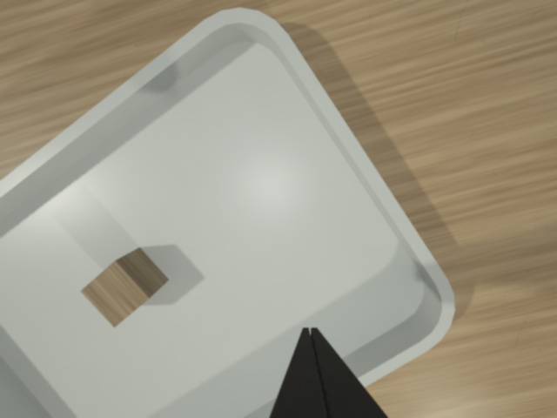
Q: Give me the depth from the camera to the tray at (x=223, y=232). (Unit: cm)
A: 18.1 centimeters
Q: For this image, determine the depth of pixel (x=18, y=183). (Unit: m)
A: 0.160 meters
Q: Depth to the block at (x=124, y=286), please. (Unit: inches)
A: 6.3 inches
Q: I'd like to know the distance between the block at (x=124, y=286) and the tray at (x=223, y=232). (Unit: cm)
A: 5.7 centimeters
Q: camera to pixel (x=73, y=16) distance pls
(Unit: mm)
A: 171 millimeters
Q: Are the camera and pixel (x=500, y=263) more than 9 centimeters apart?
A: yep
